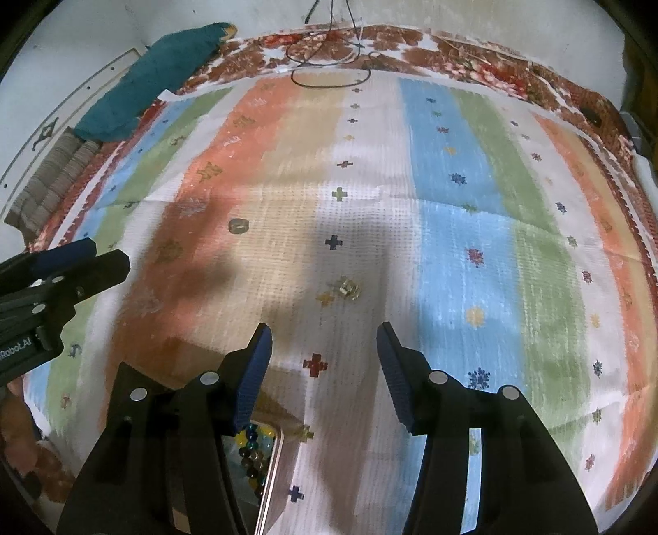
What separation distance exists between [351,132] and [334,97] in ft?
0.426

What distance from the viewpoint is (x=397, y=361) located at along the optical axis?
90 millimetres

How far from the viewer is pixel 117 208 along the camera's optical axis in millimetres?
310

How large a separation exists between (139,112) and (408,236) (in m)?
0.761

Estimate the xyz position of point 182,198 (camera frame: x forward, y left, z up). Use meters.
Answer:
(0.290, 0.195, 0.095)

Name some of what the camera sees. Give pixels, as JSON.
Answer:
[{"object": "gold ring", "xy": [348, 287]}]

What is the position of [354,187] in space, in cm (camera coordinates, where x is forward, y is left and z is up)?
(26.5, -2.8, 8.9)

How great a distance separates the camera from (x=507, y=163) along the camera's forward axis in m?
0.280

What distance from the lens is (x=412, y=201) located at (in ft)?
0.798

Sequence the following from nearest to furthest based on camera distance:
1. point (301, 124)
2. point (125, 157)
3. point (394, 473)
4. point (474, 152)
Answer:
point (394, 473)
point (474, 152)
point (301, 124)
point (125, 157)

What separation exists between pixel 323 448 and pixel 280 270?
0.524ft

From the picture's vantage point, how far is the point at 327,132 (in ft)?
1.060

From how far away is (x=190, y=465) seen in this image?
4.0 cm

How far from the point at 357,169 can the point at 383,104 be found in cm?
19.0

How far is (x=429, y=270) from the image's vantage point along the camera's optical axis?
214 millimetres

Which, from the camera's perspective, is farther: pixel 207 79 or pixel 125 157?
pixel 207 79

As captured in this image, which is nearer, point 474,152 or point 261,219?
point 261,219

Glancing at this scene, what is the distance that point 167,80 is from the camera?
0.482m
